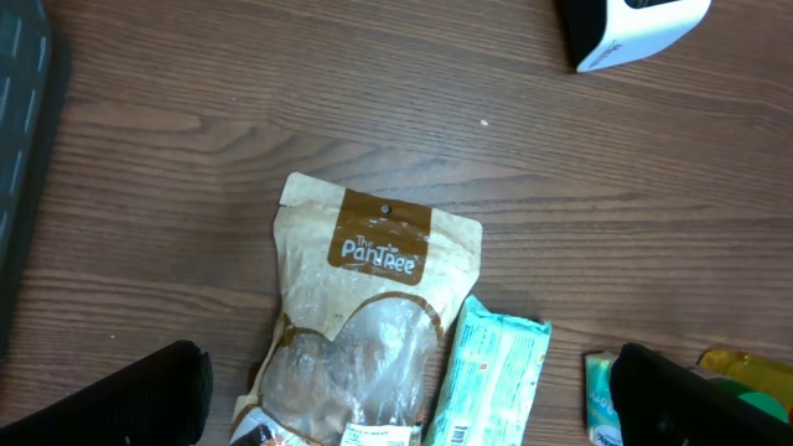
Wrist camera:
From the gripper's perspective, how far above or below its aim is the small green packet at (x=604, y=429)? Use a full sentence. To line the gripper up with the small green packet at (x=604, y=429) in its own frame, it must move 221mm down.
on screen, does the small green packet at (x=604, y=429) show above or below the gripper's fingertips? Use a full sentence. In the shot, the small green packet at (x=604, y=429) is below the gripper's fingertips.
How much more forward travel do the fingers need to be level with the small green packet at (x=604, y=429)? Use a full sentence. Looking down the gripper's axis, the fingertips are behind the small green packet at (x=604, y=429) by 147mm.
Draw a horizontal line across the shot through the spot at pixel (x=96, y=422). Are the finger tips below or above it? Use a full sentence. In the shot, the finger tips are above the spot at pixel (x=96, y=422).
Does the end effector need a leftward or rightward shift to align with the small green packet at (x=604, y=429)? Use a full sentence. Horizontally, the small green packet at (x=604, y=429) is offset from the gripper to the right.
